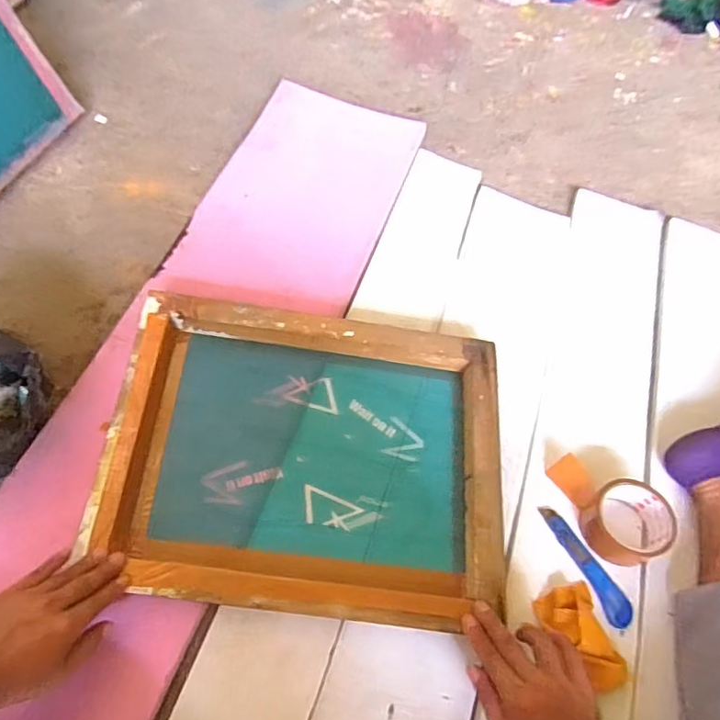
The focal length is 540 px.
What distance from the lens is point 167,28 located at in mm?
1009

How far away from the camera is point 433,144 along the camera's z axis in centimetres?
95.5

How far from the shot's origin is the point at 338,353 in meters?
0.719

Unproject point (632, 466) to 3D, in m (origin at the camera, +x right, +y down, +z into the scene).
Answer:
(0.346, 0.139, 0.715)

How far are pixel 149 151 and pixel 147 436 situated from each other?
48.6 cm

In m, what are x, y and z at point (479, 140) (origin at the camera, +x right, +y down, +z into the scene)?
(0.204, -0.379, 0.978)

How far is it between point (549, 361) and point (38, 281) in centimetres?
73.4

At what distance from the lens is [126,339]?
2.287 feet

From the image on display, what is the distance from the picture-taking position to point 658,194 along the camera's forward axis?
0.969 meters

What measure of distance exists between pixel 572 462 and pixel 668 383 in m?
0.217

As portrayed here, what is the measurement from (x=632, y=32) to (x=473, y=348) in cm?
85.7

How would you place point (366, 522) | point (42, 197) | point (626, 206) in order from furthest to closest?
point (626, 206) > point (42, 197) > point (366, 522)

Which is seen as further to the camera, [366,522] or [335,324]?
[335,324]

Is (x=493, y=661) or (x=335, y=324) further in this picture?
(x=335, y=324)

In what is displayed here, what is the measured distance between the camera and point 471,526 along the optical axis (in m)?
0.629

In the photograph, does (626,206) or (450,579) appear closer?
(450,579)

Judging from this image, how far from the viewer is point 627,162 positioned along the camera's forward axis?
992 mm

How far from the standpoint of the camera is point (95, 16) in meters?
0.982

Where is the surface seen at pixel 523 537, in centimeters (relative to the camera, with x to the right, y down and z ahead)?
(19.4, 21.4, 65.3)

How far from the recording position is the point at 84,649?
0.475 m

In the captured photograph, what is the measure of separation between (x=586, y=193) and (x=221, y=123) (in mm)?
614

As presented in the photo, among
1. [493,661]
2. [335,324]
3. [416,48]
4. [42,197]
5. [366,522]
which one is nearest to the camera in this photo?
[493,661]

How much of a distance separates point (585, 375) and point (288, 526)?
1.511 feet
